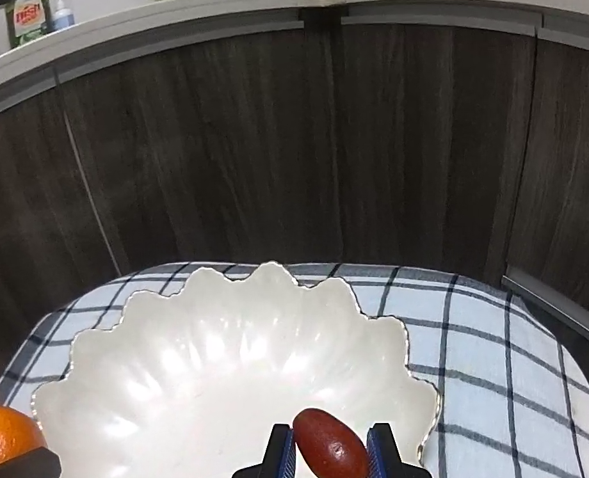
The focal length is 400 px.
1. Which of pixel (257, 219) or pixel (178, 129) is the shorter distance from the camera?
pixel (178, 129)
2. From where this photo was taken, how far away is pixel (433, 396)?
0.201 m
3. I'd like the distance from the camera to pixel (433, 7).
0.442 m
